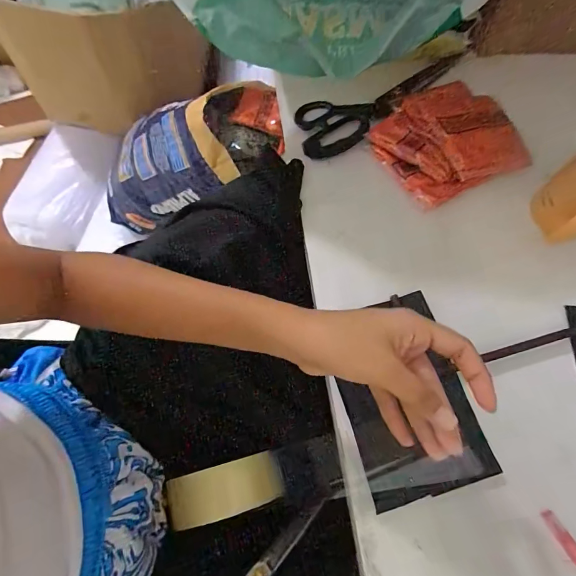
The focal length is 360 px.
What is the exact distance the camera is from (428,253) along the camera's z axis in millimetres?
439

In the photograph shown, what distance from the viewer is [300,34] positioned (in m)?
0.40

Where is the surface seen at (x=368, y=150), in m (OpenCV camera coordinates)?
(0.103, -0.176, 0.465)

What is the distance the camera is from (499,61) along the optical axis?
559 millimetres

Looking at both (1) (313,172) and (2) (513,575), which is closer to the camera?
(2) (513,575)

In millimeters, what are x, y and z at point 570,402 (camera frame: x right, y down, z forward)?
(294, 119, 379)

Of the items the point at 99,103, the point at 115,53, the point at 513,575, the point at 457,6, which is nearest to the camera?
the point at 513,575

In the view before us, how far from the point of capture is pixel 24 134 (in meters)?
1.50

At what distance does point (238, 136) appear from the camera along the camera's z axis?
86.4 centimetres

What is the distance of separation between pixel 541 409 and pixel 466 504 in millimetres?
125

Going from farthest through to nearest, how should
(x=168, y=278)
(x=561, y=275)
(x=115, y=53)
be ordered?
(x=115, y=53)
(x=561, y=275)
(x=168, y=278)

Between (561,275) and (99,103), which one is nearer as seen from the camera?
(561,275)

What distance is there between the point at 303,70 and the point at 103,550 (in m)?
0.51

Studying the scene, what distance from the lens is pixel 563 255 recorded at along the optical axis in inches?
17.04

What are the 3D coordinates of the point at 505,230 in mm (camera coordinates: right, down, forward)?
(266, -71, 445)

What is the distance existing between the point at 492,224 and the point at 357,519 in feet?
1.19

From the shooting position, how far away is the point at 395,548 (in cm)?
33.4

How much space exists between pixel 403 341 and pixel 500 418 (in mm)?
220

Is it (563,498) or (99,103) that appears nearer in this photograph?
(563,498)

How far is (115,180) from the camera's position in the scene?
1.09 meters

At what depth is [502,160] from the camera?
0.43 metres

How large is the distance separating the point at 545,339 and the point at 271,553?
370 millimetres

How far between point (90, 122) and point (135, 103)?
21.3 cm
